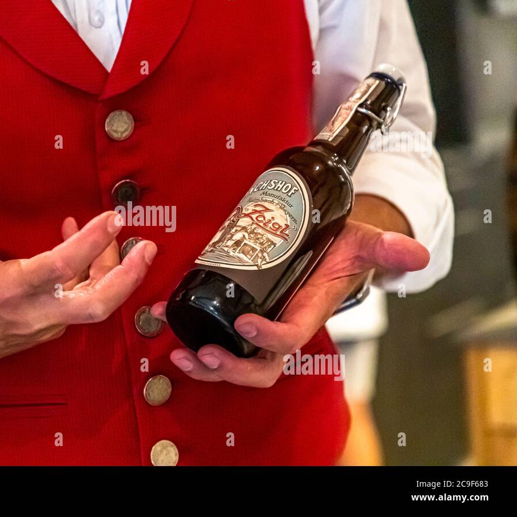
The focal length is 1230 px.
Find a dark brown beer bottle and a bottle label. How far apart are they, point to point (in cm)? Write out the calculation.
Dark brown beer bottle: at (282, 225), depth: about 82.8 cm
Bottle label: at (263, 224), depth: about 82.6 cm
Gap across the image: about 1.3 cm
Depth gap = 82.8 - 82.6 = 0.2 cm
Straight-line distance = sqrt(gap across the image^2 + depth gap^2) = sqrt(1.3^2 + 0.2^2) = 1.3 cm
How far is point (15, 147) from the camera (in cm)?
89.6
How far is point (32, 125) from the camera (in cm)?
89.0
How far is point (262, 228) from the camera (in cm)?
82.4
